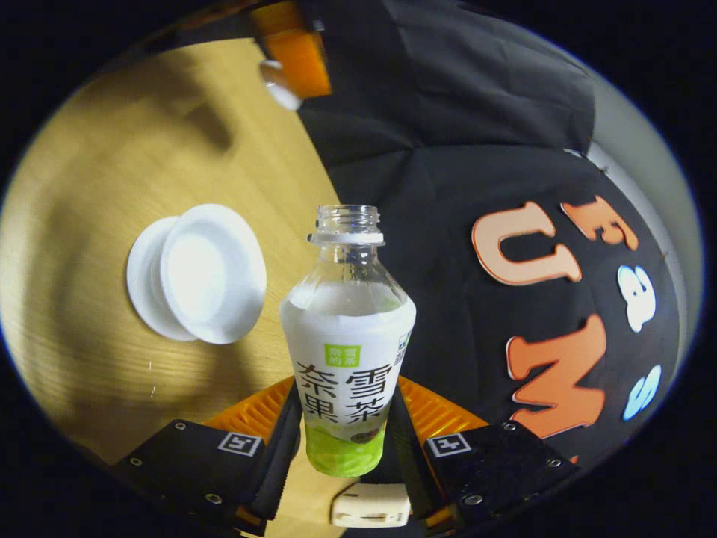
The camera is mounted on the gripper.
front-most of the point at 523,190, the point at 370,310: The point at 370,310
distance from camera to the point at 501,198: 20.6 inches
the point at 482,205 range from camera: 21.4 inches
